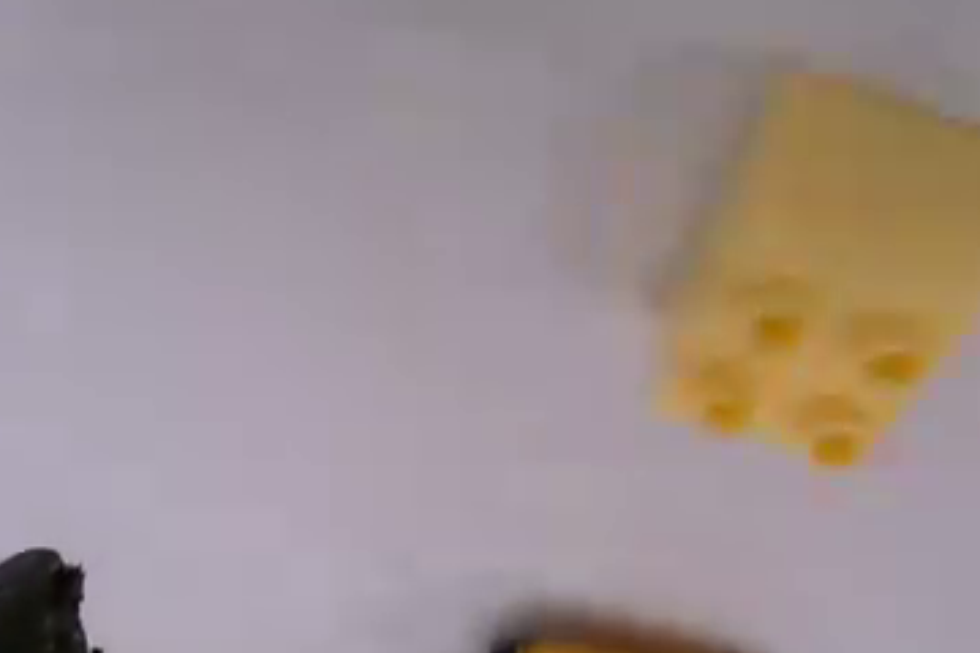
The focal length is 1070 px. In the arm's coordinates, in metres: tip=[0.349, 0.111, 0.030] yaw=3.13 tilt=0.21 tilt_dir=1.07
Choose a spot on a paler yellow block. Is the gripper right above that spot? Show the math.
Paler yellow block: at (858, 232)
Spot straight below the gripper: (647, 191)
Error right in the image ≈ 0.026 m
Error up in the image ≈ 0.007 m (measured in the arm's xy plane; from this camera angle, the point appears below the landing spot)
Image right, in the arm's axes = (cos(yaw), sin(yaw)) = (cos(3.13), sin(3.13)) = (-1.000, 0.012)
Image up, in the arm's axes = (-sin(yaw), cos(yaw)) = (-0.012, -1.000)
Move = error right × image right + error up × image up = 0.026 × (-1.000, 0.012) + 0.007 × (-0.012, -1.000) = (-0.026, -0.007) m
New position = tip + move = (0.349, 0.111) + (-0.026, -0.007) = (0.323, 0.104) m
Distance to move = √((-0.026)² + (-0.007)²) = 0.027 m
Lined up (within 0.02 m)? 0.027 ≥ 0.02, so no
